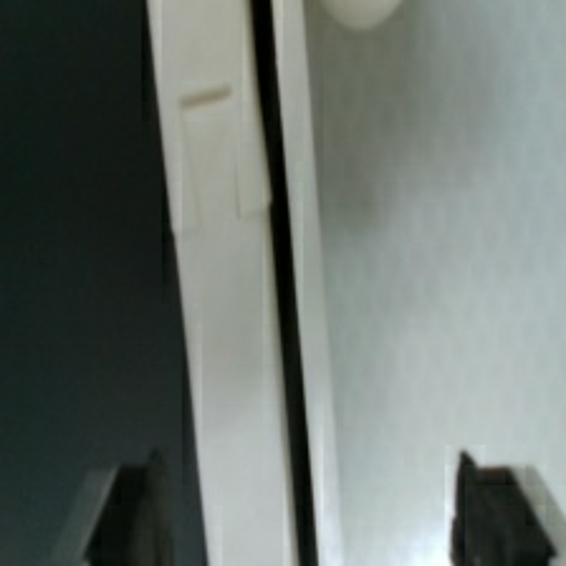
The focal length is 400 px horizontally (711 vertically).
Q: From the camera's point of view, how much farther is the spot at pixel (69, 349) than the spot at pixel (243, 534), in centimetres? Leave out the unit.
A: 2.5
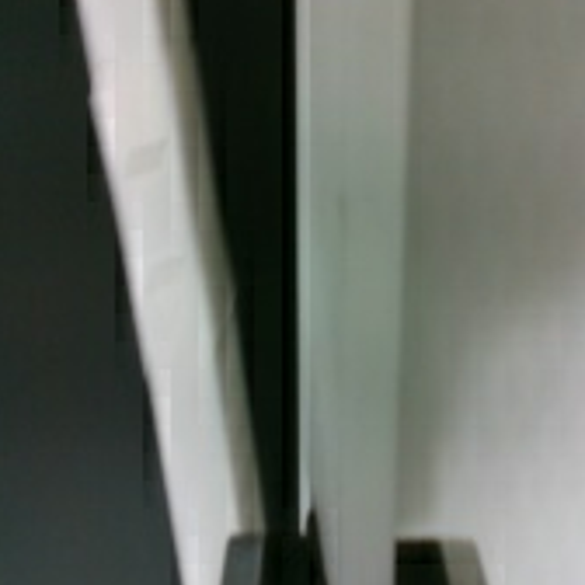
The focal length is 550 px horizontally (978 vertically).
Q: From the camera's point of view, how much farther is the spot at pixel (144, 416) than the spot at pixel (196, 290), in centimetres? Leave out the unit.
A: 3.9
